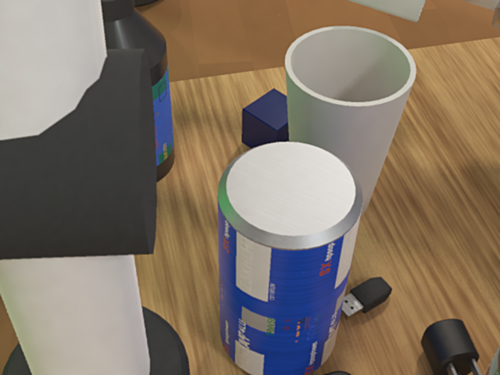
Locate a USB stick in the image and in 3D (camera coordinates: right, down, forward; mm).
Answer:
(366, 297), at (68, 64, 425)

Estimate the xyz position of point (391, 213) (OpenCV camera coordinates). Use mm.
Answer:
(93, 17, 482)

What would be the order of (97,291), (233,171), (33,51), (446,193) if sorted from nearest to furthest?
(33,51)
(97,291)
(233,171)
(446,193)

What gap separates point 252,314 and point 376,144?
0.129m

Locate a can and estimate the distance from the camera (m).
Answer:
[284,255], 0.313 m

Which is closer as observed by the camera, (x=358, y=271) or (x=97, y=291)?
(x=97, y=291)

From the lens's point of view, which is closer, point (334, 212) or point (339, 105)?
point (334, 212)

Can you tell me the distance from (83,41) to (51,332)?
123 millimetres

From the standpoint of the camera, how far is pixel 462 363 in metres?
0.386

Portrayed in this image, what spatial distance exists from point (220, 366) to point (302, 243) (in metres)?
0.125

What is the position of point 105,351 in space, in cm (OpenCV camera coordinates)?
(-5.9, 6.8, 30.1)

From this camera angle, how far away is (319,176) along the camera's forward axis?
1.092ft

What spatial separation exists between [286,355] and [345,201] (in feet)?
0.318

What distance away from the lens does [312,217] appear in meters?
0.316

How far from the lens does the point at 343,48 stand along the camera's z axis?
0.443 metres

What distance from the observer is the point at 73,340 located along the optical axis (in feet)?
0.940

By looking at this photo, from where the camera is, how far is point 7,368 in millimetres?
361

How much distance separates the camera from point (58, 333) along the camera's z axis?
281 mm

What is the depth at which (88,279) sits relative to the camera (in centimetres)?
26.5
